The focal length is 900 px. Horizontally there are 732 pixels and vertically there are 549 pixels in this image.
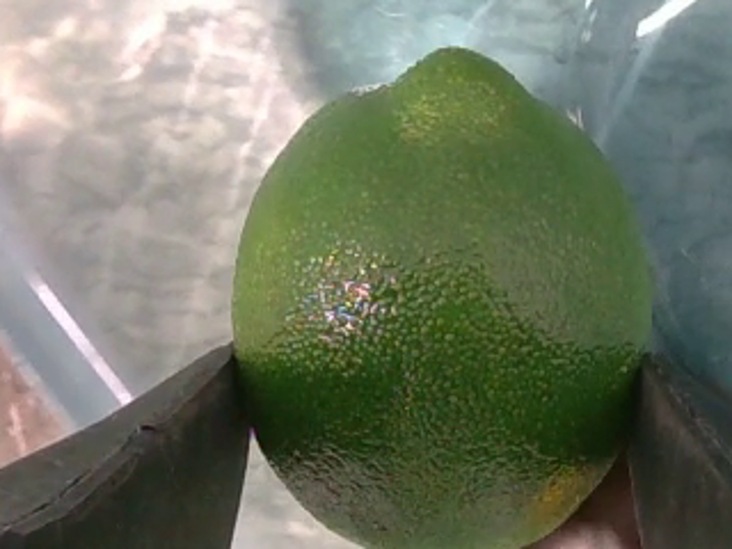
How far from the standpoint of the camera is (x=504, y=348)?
0.116m

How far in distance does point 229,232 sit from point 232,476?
0.360ft

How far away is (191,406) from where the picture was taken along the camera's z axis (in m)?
0.122

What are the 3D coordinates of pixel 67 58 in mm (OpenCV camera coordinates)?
(-76, -56, 239)

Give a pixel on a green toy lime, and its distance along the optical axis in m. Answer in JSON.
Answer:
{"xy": [444, 330], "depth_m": 0.115}

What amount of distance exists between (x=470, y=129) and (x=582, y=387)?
0.038 meters

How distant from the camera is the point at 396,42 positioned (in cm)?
20.1

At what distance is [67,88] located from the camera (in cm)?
24.3

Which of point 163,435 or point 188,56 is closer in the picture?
point 163,435

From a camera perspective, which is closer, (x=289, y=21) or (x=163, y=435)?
(x=163, y=435)

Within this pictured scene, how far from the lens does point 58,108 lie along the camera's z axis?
246mm

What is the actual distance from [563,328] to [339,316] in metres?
0.030

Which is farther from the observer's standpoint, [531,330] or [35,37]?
[35,37]

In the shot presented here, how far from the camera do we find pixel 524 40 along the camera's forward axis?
189 mm

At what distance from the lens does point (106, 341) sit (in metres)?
0.274

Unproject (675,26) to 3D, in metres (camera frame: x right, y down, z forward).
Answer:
(0.062, -0.050, 0.175)

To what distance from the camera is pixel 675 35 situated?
0.575 ft

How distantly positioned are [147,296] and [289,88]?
7.9 centimetres
